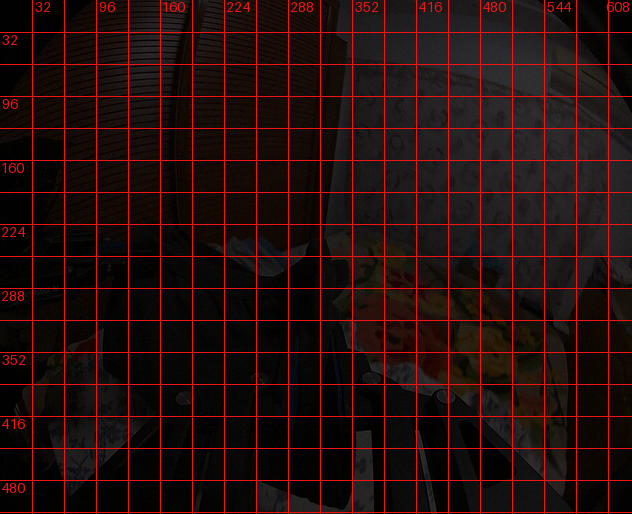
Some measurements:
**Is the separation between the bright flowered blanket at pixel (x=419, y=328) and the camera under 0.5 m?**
No

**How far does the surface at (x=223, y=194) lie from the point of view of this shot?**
Roughly 0.877 m from the viewpoint.

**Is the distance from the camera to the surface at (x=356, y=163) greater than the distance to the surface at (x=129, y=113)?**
Yes

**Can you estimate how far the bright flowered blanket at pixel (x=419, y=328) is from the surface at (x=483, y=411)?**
Just about 0.384 m.

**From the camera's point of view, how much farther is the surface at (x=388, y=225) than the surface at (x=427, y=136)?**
Estimated 0.503 m.

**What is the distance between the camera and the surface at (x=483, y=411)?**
Roughly 0.491 m from the viewpoint.

